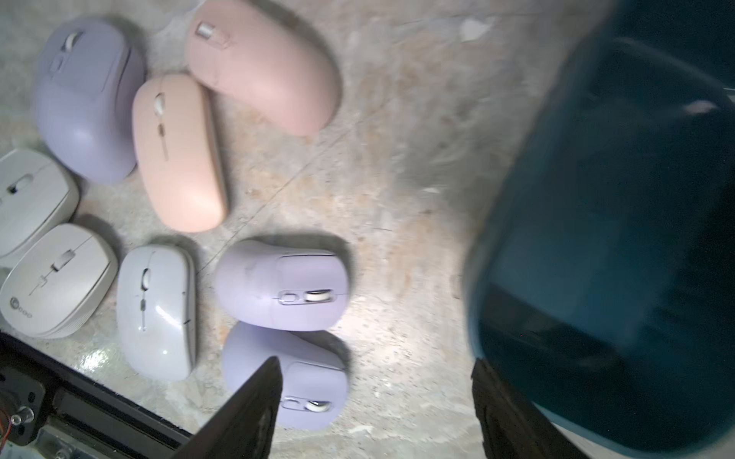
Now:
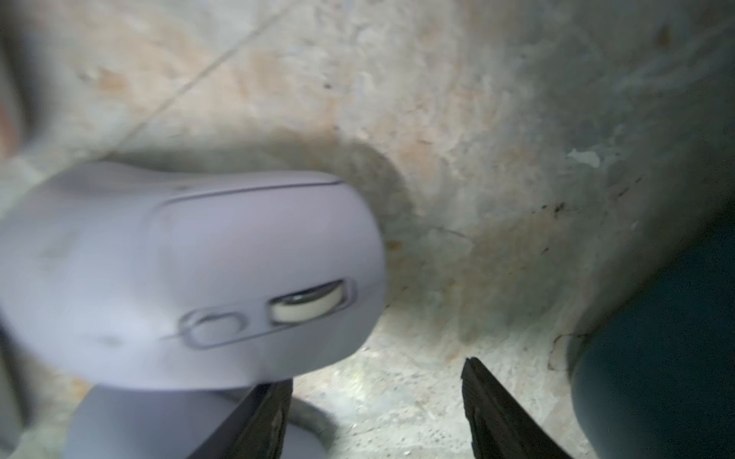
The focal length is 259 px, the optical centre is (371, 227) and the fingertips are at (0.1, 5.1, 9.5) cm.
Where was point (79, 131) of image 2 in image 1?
[242, 211]
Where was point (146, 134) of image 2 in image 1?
[265, 208]
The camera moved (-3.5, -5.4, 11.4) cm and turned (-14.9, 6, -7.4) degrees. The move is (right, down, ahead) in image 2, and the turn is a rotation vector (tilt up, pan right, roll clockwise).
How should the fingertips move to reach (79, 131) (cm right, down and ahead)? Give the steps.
Same point in image 1: (242, 211)
Lens distortion: small
Corrected for the turn = (242, 211) rotated by (14.9, -6, 7.4) degrees = (205, 116)
Parallax in x = 205 - 79 = 126 px
Pixels from centre = 205 - 371 = -166 px
Depth = (focal length × move right - pixels from centre × move ahead) / parallax = (259 × (-3.5) - (-166) × 11.4) / 126 = (-906.5 - (-1892.4)) / 126 = 985.9 / 126 = 7.8 cm
Right of the camera ≈ -8.9 cm
Down from the camera ≈ -2.7 cm
From the fingertips = (right, down, depth) - fingertips = (-8.9, -2.7, 7.8) - (0.1, 5.1, 9.5) = (-9.0, -7.8, -1.7) cm
Between the fingers? no
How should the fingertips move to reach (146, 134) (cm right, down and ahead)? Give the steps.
Same point in image 1: (265, 208)
Lens distortion: small
Corrected for the turn = (265, 208) rotated by (14.9, -6, 7.4) degrees = (232, 117)
Parallax in x = 232 - 146 = 86 px
Pixels from centre = 232 - 371 = -139 px
Depth = (focal length × move right - pixels from centre × move ahead) / parallax = (259 × (-3.5) - (-139) × 11.4) / 86 = (-906.5 - (-1584.6)) / 86 = 678.1 / 86 = 7.9 cm
Right of the camera ≈ -6.9 cm
Down from the camera ≈ -2.6 cm
From the fingertips = (right, down, depth) - fingertips = (-6.9, -2.6, 7.9) - (0.1, 5.1, 9.5) = (-7.0, -7.7, -1.6) cm
Between the fingers? no
